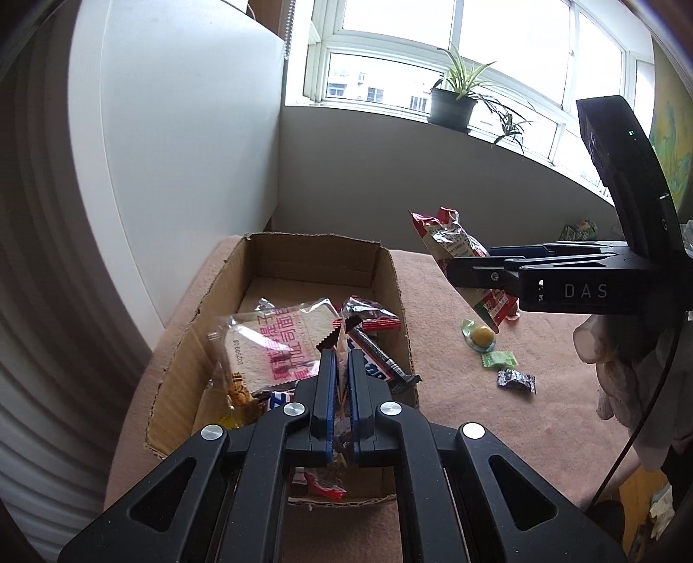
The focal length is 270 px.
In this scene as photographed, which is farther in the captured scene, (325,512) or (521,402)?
(521,402)

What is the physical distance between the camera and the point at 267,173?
2.055 feet

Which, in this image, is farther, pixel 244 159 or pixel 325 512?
pixel 244 159

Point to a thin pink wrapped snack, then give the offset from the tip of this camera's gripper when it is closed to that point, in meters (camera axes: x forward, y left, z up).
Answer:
[341, 359], offset (-0.013, 0.000, 0.002)

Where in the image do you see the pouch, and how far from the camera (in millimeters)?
[455,247], 162 millimeters

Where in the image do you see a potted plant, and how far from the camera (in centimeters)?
[453,101], 57.2 centimeters

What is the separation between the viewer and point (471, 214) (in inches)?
31.29

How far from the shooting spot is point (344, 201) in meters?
0.789

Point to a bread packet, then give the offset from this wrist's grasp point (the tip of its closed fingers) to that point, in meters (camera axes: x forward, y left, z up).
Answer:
(277, 341), offset (0.075, 0.051, -0.008)

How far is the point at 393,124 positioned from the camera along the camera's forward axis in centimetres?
63.4

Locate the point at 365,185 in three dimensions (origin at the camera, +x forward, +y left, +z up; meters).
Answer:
(0.753, -0.071, 0.306)

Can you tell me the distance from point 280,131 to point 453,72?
0.565m

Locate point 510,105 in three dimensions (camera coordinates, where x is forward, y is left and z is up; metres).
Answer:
(1.080, -1.018, 1.104)

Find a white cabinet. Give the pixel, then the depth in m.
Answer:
(173, 151), 0.221 m

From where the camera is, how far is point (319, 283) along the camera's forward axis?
1.072ft

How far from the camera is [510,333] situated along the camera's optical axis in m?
0.298

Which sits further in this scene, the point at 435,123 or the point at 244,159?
the point at 435,123

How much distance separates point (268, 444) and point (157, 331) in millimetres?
245

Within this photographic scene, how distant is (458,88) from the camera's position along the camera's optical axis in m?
0.556

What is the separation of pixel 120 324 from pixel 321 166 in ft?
2.216

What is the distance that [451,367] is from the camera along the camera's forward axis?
25.5 cm

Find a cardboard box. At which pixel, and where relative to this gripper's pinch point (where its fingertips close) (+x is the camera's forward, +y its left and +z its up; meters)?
(390,277), offset (0.139, -0.050, 0.045)

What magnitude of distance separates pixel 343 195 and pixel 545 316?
2.089 feet
